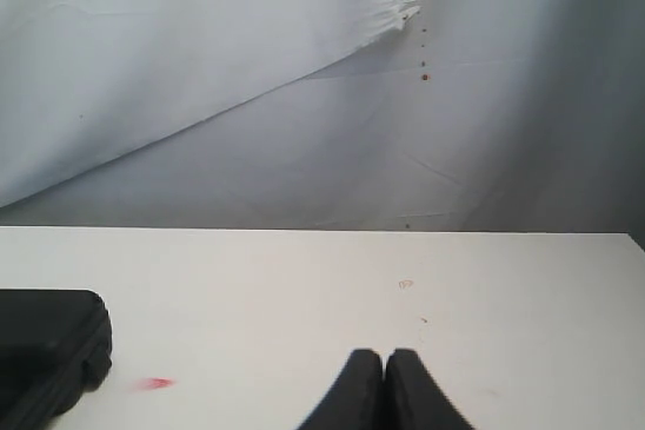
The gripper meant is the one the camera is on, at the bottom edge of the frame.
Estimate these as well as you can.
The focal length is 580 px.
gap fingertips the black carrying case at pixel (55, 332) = 36 centimetres
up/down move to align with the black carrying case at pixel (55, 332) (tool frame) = down 11 centimetres
